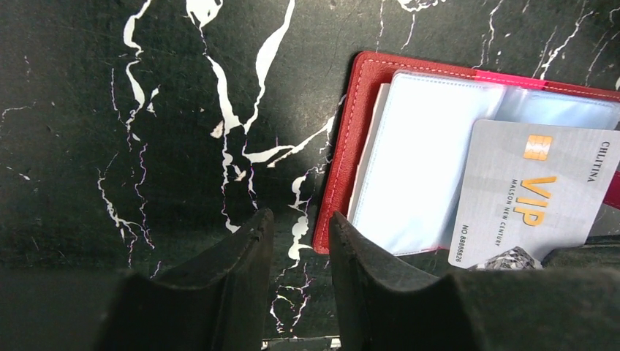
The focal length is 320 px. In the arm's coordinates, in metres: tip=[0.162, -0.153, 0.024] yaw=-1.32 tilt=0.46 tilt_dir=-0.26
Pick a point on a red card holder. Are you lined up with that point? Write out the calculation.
Red card holder: pixel (375, 66)
Spot straight below the gripper: (294, 205)
Offset right in the picture ≈ 0.032 m
Offset up in the picture ≈ 0.066 m
Picture right, in the arm's axes = (cos(yaw), sin(yaw)) = (cos(-1.32), sin(-1.32)) = (0.248, -0.969)
Picture up, in the arm's axes = (-sin(yaw), cos(yaw)) = (0.969, 0.248)
Move = offset right * picture right + offset up * picture up = 0.032 * (0.248, -0.969) + 0.066 * (0.969, 0.248) = (0.072, -0.015) m
New position = tip + move = (0.162, -0.153) + (0.072, -0.015) = (0.234, -0.168) m
Length of the move = sqrt(0.072^2 + (-0.015)^2) = 0.074 m
Lined up (within 0.02 m)? 0.074 >= 0.02, so no
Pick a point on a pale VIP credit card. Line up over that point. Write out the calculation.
Pale VIP credit card: pixel (541, 167)
Spot straight below the gripper: (294, 205)
Offset right in the picture ≈ 0.105 m
Offset up in the picture ≈ 0.026 m
Picture right, in the arm's axes = (cos(yaw), sin(yaw)) = (cos(-1.32), sin(-1.32)) = (0.248, -0.969)
Picture up, in the arm's axes = (-sin(yaw), cos(yaw)) = (0.969, 0.248)
Move = offset right * picture right + offset up * picture up = 0.105 * (0.248, -0.969) + 0.026 * (0.969, 0.248) = (0.051, -0.095) m
New position = tip + move = (0.162, -0.153) + (0.051, -0.095) = (0.213, -0.248) m
Length of the move = sqrt(0.051^2 + (-0.095)^2) = 0.108 m
Lined up already (within 0.02 m)? 0.108 >= 0.02, so no
